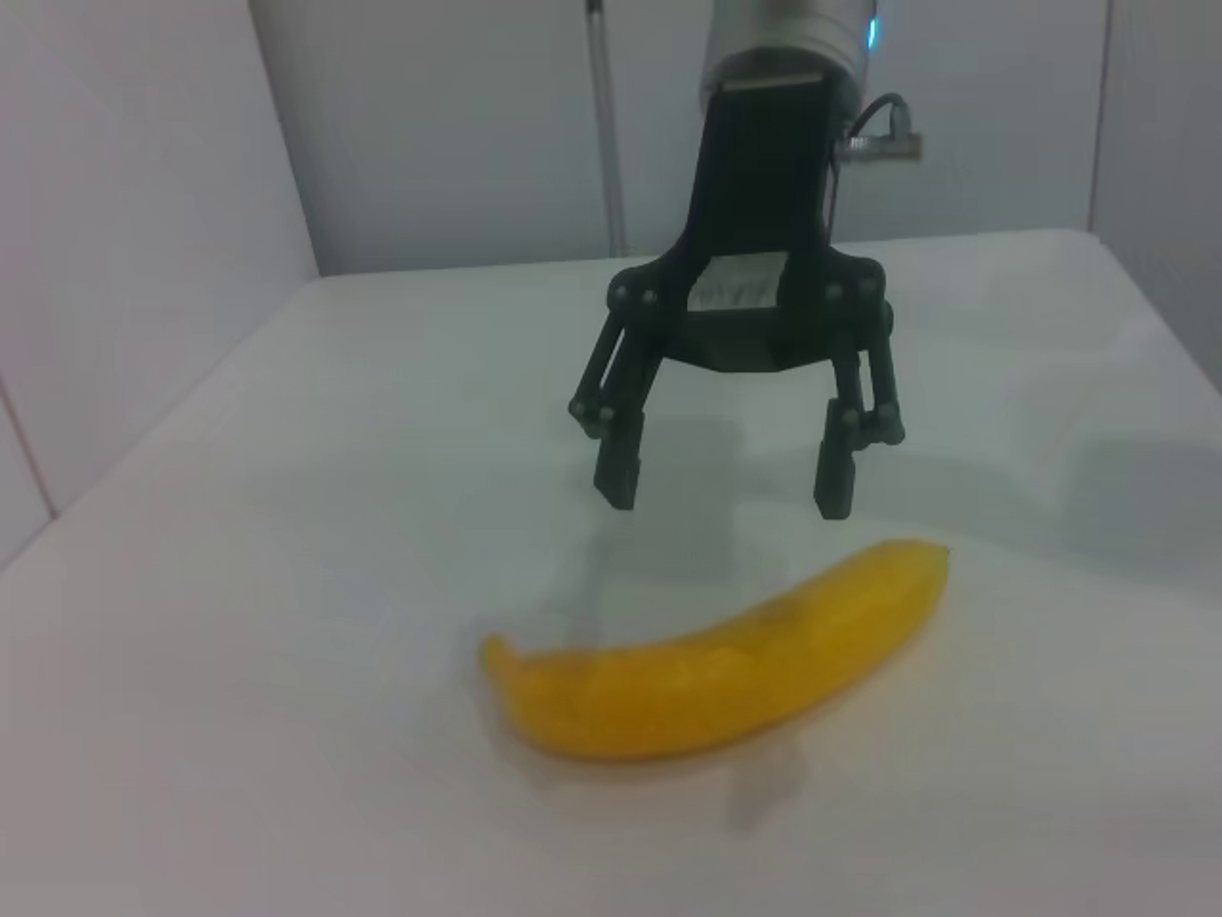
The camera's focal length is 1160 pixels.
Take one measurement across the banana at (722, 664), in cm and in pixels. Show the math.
Physical size ~ 16.3 cm
Edge pixels: (506, 716), (931, 614)
Apparent size = sqrt((931 - 506)**2 + (716 - 614)**2) = 437 px
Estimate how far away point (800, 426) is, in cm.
59.9
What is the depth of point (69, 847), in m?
0.405
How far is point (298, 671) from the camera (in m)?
0.473
